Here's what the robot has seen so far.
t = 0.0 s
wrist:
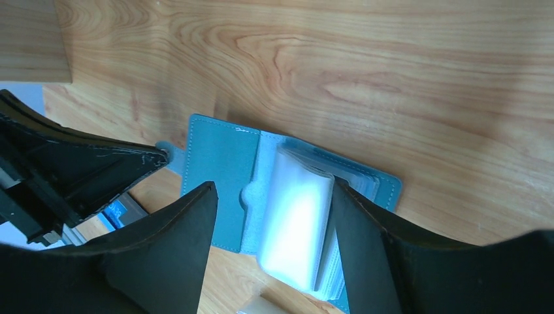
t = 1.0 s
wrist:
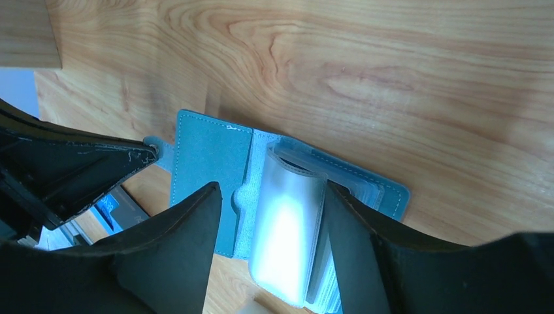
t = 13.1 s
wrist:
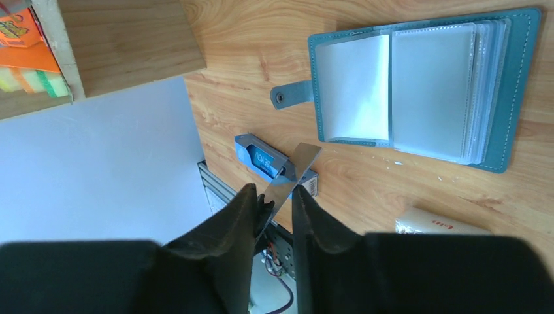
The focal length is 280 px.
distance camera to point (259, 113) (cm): 42.9
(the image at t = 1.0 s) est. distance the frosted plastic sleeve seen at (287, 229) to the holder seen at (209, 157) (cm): 7.4
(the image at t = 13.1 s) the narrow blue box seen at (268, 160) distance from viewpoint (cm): 41.5
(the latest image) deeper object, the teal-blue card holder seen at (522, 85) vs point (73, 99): point (73, 99)
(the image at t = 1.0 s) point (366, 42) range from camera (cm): 14.0
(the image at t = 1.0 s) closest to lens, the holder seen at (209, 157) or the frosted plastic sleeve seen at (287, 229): frosted plastic sleeve
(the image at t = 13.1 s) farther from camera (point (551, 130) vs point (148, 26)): point (148, 26)
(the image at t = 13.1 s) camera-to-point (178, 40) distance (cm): 49.0
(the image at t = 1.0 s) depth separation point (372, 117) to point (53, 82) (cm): 28.8
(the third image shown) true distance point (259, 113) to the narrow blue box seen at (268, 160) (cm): 7.4
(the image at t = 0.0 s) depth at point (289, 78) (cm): 19.3
